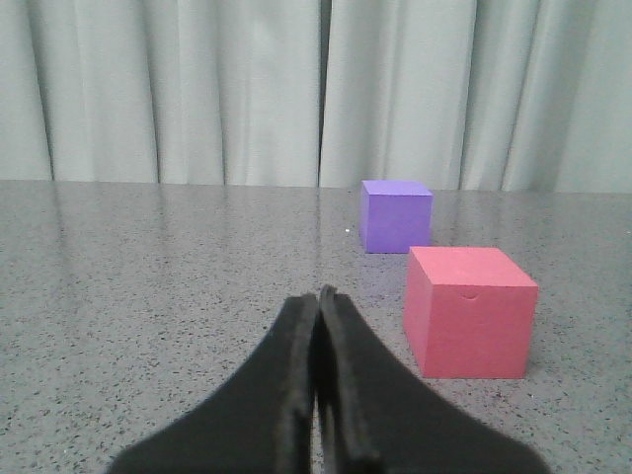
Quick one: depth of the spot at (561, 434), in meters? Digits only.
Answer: 0.248
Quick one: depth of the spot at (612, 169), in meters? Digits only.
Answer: 0.718
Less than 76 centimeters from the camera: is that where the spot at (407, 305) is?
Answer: Yes
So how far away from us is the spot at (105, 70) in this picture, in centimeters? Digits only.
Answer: 65.9
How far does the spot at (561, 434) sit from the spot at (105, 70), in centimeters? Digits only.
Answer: 65.5
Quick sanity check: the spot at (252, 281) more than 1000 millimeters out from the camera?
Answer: No
